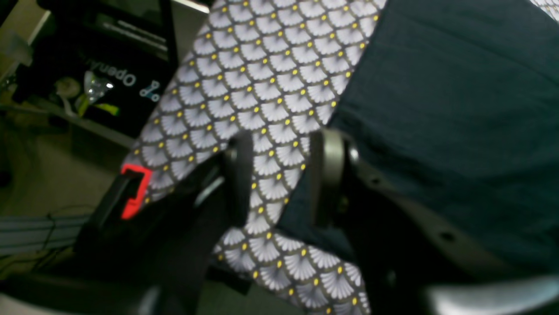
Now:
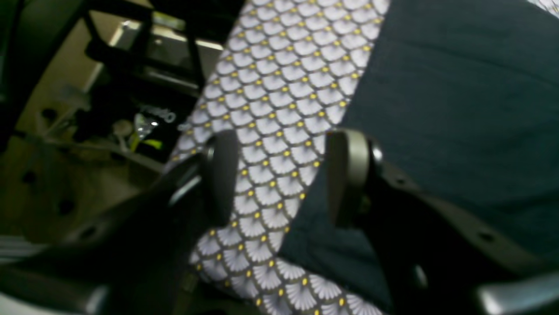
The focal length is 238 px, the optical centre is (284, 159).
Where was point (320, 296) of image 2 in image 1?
[319, 266]
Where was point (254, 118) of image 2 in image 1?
[252, 81]
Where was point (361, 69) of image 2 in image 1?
[368, 40]
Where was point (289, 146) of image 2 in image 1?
[290, 114]
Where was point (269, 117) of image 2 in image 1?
[269, 82]
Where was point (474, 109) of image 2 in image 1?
[470, 91]
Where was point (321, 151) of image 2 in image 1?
[324, 121]
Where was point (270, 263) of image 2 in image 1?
[268, 235]
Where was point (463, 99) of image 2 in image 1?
[461, 81]
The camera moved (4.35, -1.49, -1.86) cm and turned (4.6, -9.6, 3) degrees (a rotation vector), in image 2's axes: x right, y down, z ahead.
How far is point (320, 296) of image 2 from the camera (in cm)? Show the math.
Same point in image 1: (319, 266)
Lens distortion: small
Without the rotation = (319, 266) rotated by (-4.6, 9.6, -3) degrees = (370, 292)
Disparity in x = 370 - 320 = 50 px
Pixels from centre = 370 - 284 = 86 px
Depth = (focal length · move right - pixels from centre · move ahead) / disparity = (238 · 4.35 - 86 · (-1.86)) / 50 = (1035.3 - (-159.96)) / 50 = 1195.26 / 50 = 23.9 cm
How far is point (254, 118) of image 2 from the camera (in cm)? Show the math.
Same point in image 1: (252, 81)
Lens distortion: small
Without the rotation = (252, 81) rotated by (-4.6, 9.6, -3) degrees = (289, 103)
Disparity in x = 289 - 254 = 35 px
Pixels from centre = 289 - 284 = 5 px
Depth = (focal length · move right - pixels from centre · move ahead) / disparity = (238 · 4.35 - 5 · (-1.86)) / 35 = (1035.3 - (-9.3)) / 35 = 1044.6 / 35 = 29.8 cm
